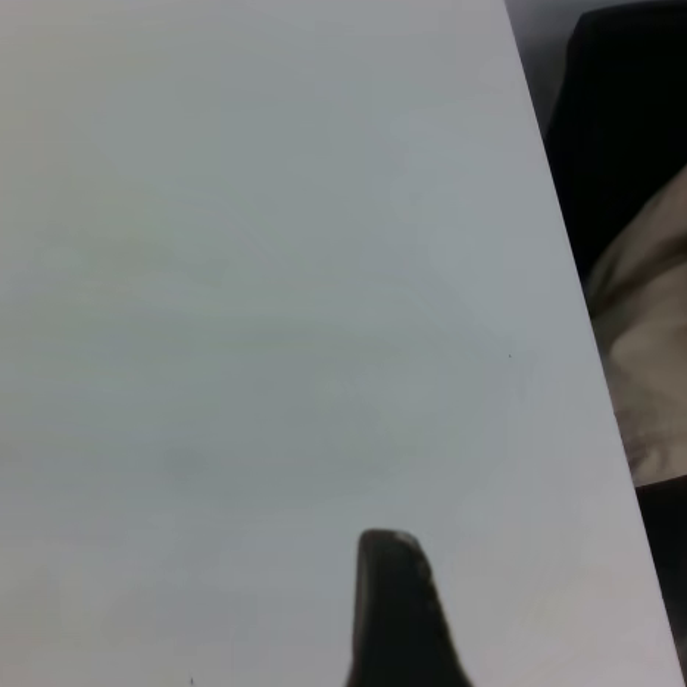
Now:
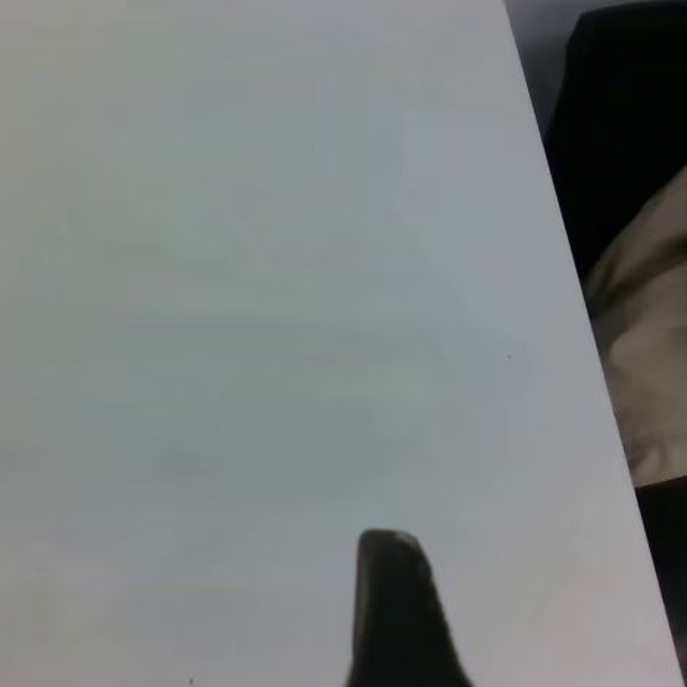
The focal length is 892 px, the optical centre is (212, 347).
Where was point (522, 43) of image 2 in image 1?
[523, 42]
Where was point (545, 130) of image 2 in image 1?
[545, 130]
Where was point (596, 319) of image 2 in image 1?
[596, 319]
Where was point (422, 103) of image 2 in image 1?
[422, 103]
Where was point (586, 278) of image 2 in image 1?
[586, 278]
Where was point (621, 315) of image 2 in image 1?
[622, 315]
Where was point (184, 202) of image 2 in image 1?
[184, 201]
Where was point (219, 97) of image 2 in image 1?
[220, 97]
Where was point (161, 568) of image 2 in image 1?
[161, 567]
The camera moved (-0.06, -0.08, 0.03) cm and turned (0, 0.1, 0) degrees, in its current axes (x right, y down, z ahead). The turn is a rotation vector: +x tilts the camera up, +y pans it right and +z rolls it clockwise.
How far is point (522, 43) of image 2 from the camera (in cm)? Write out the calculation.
In image 1: (523, 42)
Lens distortion: small
Without the rotation = (523, 42) rotated by (0, -0.1, 0) degrees = (521, 42)
Parallax in x = 521 − 522 = -1 px, too small to triangulate
Depth by eye ≈ 77.5 cm
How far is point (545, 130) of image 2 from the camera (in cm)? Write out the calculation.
In image 1: (545, 130)
Lens distortion: small
Without the rotation = (545, 130) rotated by (0, -0.1, 0) degrees = (543, 130)
Parallax in x = 543 − 545 = -2 px, too small to triangulate
Depth by eye ≈ 80.4 cm
